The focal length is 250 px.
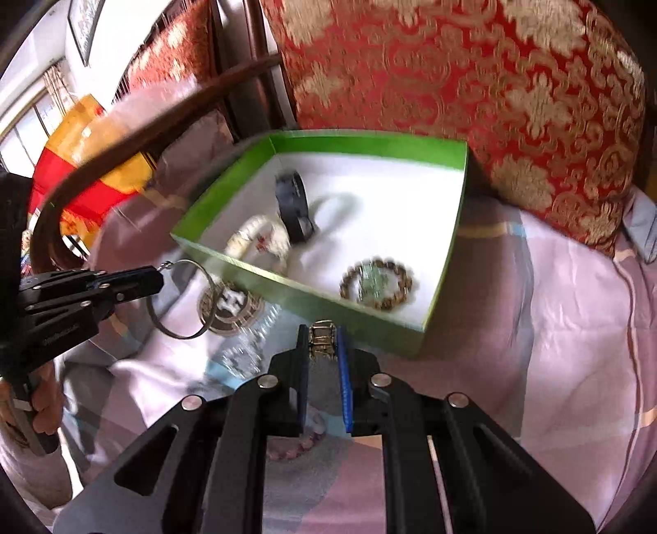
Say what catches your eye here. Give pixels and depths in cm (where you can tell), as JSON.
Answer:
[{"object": "pink beads", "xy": [305, 443], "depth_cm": 16.1}, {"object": "watches", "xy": [262, 238]}]

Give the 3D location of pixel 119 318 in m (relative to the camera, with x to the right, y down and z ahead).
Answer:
(-0.276, 0.067, 0.252)

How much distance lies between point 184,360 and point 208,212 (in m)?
0.181

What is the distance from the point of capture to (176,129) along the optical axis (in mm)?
261

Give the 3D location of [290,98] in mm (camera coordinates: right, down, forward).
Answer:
(-66, -331, 408)

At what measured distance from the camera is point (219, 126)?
0.987ft

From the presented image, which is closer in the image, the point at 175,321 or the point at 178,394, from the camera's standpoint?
the point at 178,394

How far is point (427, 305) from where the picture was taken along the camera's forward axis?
205 mm

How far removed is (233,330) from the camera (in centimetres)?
24.3

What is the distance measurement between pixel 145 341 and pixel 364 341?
27.4cm

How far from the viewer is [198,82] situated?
402 millimetres

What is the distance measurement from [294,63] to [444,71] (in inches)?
7.12

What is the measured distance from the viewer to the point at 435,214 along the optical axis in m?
0.255

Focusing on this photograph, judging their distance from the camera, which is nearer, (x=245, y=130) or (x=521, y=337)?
(x=521, y=337)

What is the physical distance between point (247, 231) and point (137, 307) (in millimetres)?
201

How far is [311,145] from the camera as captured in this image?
31.8 cm

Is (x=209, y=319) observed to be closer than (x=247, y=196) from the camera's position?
Yes

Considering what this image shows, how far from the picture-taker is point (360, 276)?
0.751ft
